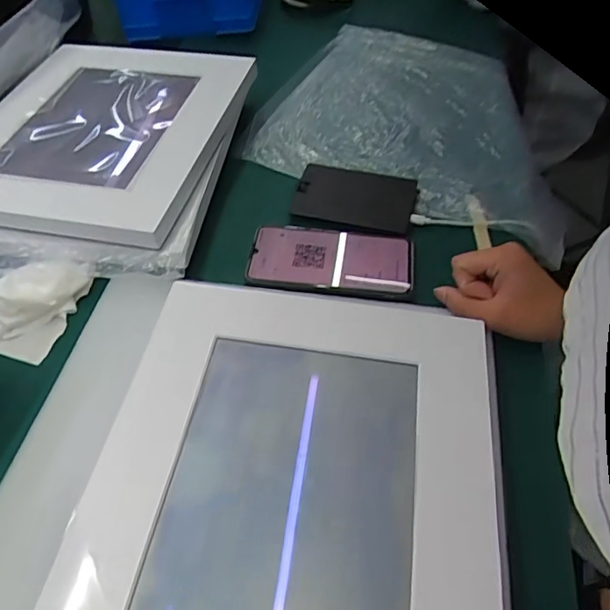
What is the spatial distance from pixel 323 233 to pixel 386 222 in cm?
6.4

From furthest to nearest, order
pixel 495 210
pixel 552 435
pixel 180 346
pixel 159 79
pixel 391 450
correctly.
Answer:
1. pixel 159 79
2. pixel 495 210
3. pixel 552 435
4. pixel 180 346
5. pixel 391 450

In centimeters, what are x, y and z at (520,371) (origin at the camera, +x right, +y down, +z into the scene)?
(17.7, 5.4, 44.9)

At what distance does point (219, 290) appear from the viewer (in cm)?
44.6

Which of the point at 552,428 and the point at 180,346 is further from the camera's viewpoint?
the point at 552,428

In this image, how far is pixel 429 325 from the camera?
0.431 metres

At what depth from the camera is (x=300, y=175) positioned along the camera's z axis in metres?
0.574

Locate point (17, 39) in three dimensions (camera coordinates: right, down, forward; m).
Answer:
(-0.311, -0.288, 0.591)

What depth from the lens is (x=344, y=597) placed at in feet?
1.012

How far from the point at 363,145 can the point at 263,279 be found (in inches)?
8.95

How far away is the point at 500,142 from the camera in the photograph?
61.4 cm

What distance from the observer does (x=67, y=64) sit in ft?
2.201

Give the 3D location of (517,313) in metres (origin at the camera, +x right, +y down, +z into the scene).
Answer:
(0.164, 0.006, 0.422)

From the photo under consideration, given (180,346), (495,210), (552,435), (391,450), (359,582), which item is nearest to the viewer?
(359,582)

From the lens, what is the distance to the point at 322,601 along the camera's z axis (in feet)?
1.006

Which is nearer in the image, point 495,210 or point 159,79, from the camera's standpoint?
point 495,210

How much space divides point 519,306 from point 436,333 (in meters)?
0.065

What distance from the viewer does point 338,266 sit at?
0.484 meters

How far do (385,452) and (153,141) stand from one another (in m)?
0.381

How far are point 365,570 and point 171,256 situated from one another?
29.1cm

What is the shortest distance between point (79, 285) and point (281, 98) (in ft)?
1.207

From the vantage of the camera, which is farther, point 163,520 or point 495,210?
point 495,210

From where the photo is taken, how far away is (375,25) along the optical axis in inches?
30.08
